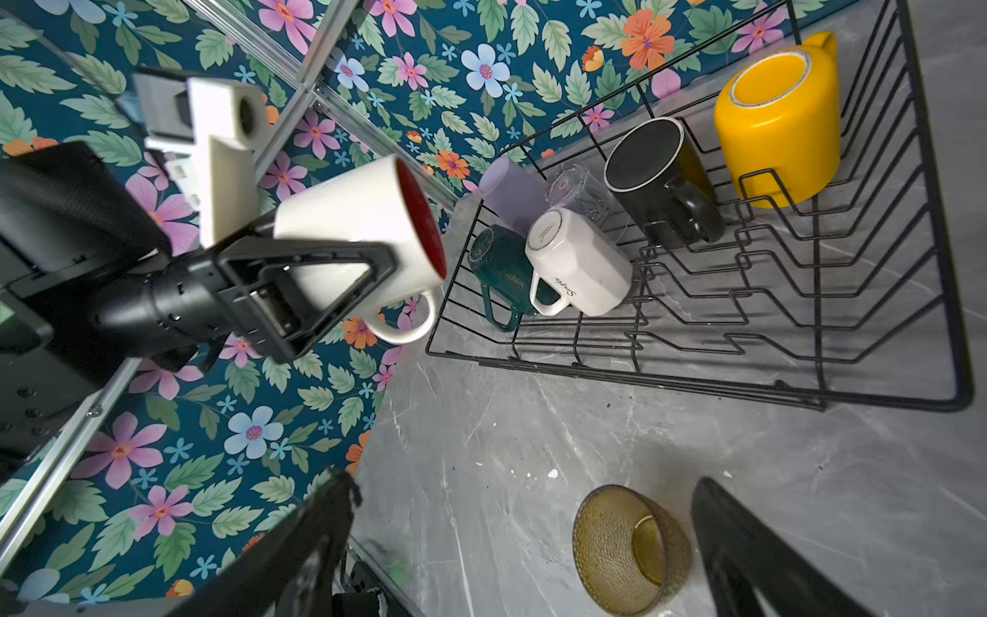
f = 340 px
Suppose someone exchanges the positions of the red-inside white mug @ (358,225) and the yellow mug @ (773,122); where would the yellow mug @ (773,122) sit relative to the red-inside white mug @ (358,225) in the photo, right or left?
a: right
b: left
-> b
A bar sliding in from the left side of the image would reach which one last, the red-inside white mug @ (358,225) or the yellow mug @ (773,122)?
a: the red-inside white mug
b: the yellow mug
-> b
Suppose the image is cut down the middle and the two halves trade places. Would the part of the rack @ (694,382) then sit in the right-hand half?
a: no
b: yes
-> a
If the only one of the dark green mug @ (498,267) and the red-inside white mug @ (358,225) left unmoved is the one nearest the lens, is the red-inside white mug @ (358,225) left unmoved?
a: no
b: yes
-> b
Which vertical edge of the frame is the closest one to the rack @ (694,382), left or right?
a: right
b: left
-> a
